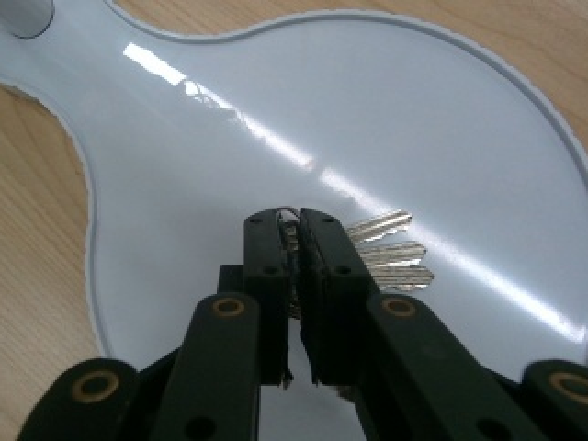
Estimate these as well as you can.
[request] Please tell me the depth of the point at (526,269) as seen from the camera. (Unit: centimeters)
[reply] 13.3cm
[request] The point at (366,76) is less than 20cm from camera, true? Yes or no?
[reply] Yes
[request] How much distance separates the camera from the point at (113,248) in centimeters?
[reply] 13.5cm
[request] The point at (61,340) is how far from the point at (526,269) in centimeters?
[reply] 16.7cm
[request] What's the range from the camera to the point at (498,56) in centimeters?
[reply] 14.7cm
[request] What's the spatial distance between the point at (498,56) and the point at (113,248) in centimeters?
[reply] 15.2cm
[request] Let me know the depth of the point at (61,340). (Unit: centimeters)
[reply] 14.7cm
